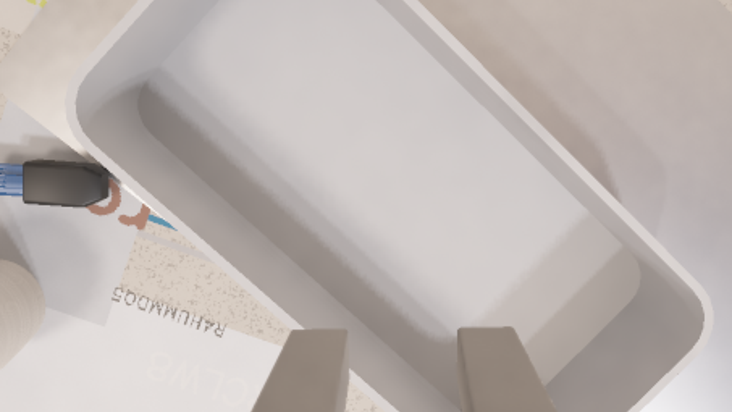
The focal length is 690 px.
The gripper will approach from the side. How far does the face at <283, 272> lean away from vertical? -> 0 degrees.
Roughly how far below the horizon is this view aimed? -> 81 degrees.
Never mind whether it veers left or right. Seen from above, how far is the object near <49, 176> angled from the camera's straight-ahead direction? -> 90 degrees.
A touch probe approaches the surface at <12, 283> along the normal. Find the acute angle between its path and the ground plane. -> 6 degrees.
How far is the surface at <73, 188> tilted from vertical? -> 90 degrees.
